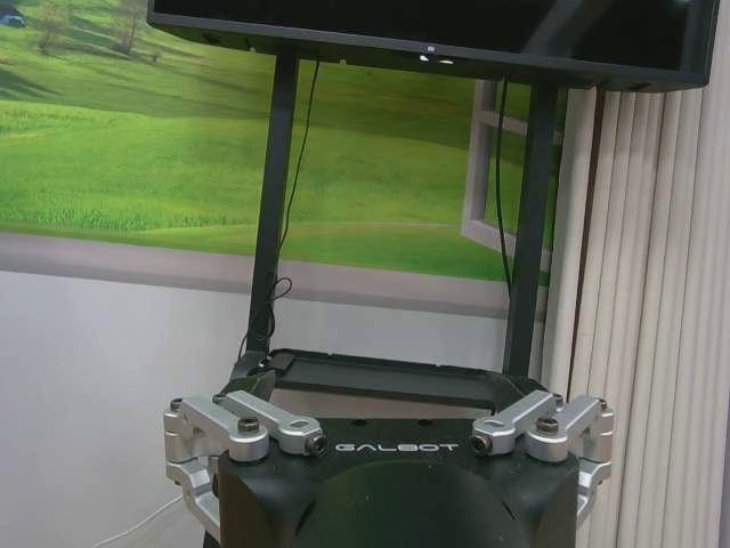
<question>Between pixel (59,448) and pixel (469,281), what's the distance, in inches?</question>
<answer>About 39.2 inches.</answer>
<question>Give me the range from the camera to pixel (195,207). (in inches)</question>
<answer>About 39.2 inches.</answer>
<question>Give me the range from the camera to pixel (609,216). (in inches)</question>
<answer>About 35.4 inches.</answer>
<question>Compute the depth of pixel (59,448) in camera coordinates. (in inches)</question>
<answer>About 39.0 inches.</answer>
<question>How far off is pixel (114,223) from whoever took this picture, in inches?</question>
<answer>About 38.8 inches.</answer>
